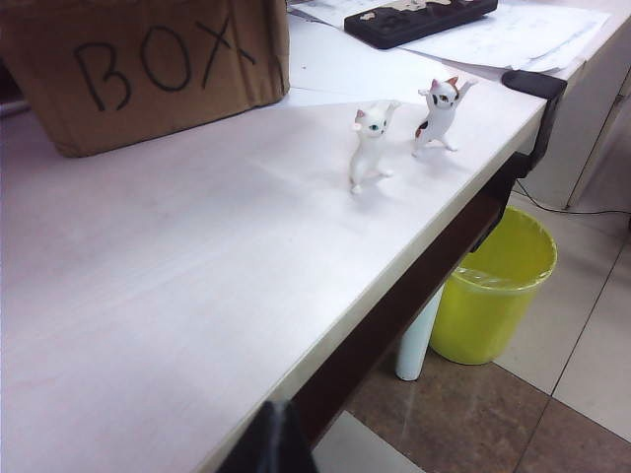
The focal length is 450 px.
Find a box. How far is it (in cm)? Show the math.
Location: (112, 73)
Endpoints: (15, 78), (287, 78)
Span in pixels = 287 - 15 = 272 px
Real span ≈ 19.5 cm
Distance from the camera = focal length * real span / span in pixels = 450 * 19.5 / 272 = 32.3 cm
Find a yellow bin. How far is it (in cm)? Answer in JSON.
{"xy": [489, 293], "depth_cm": 79.3}
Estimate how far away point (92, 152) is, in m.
0.334
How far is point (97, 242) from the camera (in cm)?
26.7
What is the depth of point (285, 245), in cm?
26.1
